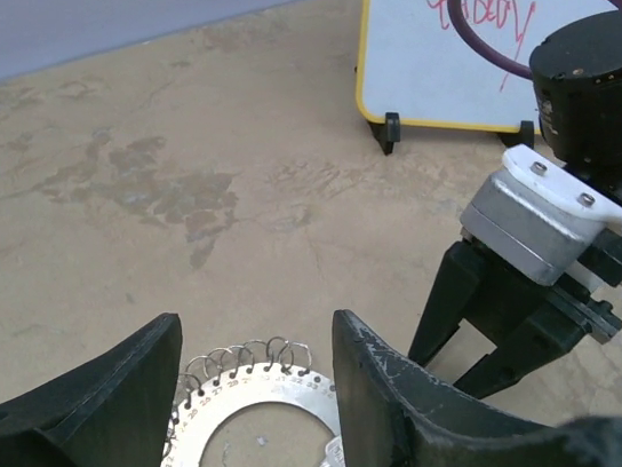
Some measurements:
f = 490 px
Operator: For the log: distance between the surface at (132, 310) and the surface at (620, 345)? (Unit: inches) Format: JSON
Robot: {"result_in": 14.4}
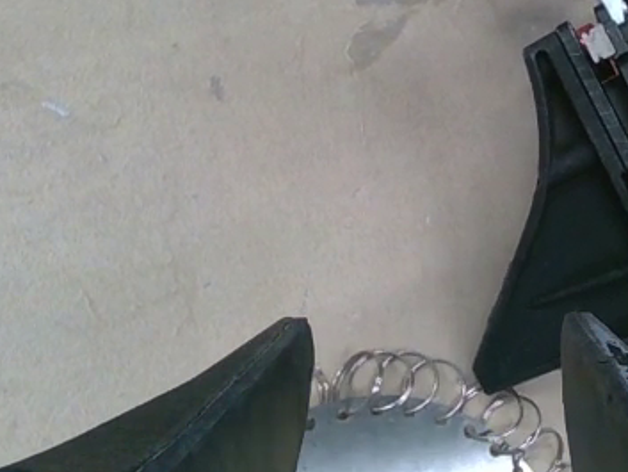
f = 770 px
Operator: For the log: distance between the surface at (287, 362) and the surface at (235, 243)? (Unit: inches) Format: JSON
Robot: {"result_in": 5.9}
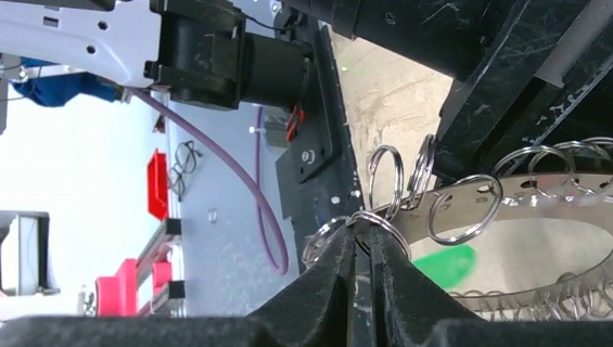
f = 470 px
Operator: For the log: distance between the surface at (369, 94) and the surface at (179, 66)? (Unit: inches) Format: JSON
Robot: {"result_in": 5.7}
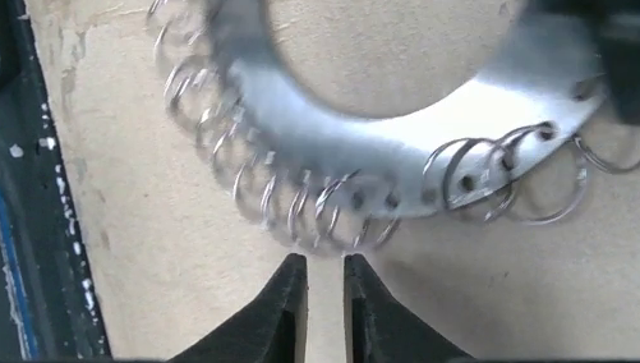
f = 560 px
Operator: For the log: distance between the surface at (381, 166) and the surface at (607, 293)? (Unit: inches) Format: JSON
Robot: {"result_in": 2.6}
